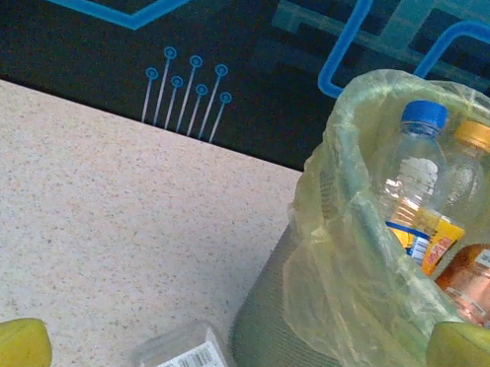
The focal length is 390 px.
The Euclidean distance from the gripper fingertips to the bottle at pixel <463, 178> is 0.292m.
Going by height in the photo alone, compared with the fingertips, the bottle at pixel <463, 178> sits higher.
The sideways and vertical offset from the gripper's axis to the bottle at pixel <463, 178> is 0.184m to the right and 0.053m down.
